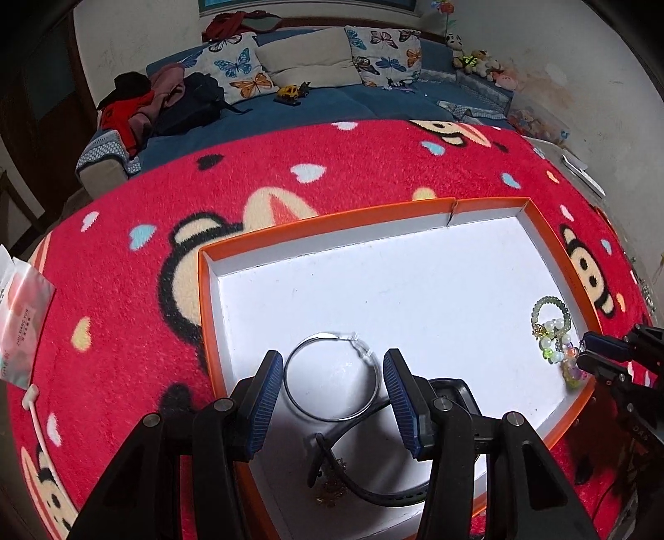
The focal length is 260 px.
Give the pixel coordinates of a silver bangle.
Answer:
(375, 374)

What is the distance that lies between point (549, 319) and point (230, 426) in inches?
9.66

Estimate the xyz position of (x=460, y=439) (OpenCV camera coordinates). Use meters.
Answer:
(0.038, 0.044, 0.059)

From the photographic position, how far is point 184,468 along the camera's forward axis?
10.4 cm

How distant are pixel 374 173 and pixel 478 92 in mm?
2056

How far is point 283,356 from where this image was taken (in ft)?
0.46

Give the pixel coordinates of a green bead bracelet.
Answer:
(550,312)

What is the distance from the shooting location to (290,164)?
22.3 cm

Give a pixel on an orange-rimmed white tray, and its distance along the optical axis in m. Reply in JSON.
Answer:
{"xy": [332, 222], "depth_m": 0.154}

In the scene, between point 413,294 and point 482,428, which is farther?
point 413,294

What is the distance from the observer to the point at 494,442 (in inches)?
2.40

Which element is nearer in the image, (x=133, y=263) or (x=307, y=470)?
(x=307, y=470)

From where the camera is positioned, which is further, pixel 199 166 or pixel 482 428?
pixel 199 166

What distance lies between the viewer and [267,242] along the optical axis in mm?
148

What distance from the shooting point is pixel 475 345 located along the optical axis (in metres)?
0.15

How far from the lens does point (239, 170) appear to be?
21.7 cm

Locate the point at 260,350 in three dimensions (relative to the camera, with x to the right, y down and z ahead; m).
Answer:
(-0.041, 0.035, 0.139)

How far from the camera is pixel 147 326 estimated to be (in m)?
0.14

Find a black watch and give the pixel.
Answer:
(373, 489)

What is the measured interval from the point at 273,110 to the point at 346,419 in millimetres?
1224

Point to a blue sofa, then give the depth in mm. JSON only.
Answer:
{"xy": [332, 99], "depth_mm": 1015}

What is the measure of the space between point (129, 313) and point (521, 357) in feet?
0.97

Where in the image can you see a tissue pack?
(20,315)
